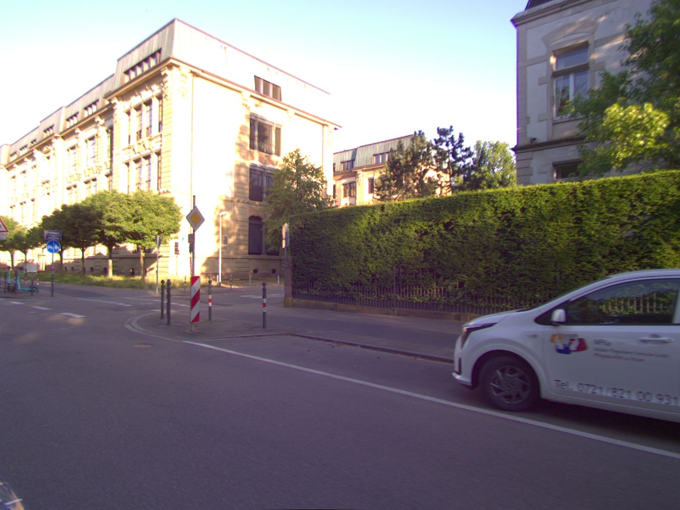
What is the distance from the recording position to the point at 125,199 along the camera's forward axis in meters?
23.2

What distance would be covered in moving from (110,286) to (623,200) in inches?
917

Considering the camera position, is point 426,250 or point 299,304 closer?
point 426,250

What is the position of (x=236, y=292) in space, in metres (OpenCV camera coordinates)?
(-5.22, 1.84, 21.03)

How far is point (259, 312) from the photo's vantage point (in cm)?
1141

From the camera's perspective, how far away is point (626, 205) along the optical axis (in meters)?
9.24

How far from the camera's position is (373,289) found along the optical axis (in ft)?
41.9

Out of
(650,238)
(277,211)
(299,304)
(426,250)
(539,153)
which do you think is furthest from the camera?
(277,211)

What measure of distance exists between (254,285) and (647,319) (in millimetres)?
24514

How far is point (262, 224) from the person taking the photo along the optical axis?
39.3 metres

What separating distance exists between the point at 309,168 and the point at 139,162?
14.6 meters

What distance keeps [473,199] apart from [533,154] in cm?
631

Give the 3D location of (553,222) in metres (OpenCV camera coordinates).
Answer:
(4.77, -0.70, 9.81)

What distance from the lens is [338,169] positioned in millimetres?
70510

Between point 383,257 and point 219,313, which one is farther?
point 383,257

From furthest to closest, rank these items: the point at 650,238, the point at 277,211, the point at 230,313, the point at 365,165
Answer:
1. the point at 365,165
2. the point at 277,211
3. the point at 230,313
4. the point at 650,238

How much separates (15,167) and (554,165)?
74189 mm

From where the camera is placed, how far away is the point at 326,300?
13.9 metres

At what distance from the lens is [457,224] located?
1125 cm

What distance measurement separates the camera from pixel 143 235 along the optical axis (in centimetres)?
2449

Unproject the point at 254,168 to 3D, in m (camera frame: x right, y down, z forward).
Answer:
(-7.91, -7.78, 38.73)

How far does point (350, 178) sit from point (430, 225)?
58.5m

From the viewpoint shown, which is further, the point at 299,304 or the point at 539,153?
the point at 539,153
